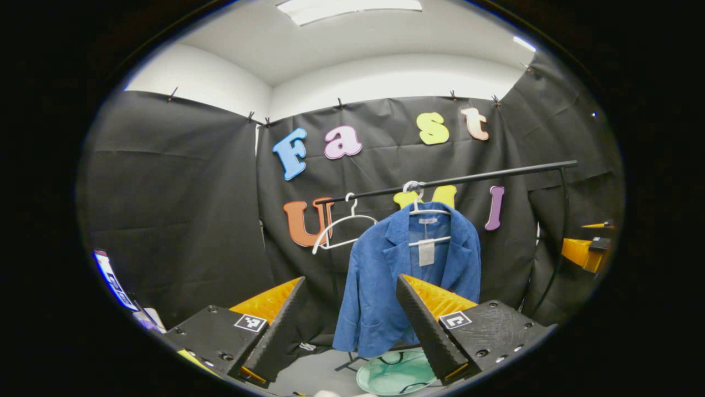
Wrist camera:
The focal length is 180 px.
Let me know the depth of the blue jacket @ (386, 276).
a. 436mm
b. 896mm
a

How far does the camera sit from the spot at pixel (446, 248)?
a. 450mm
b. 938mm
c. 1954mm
a

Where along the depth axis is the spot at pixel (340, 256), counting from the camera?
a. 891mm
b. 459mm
a

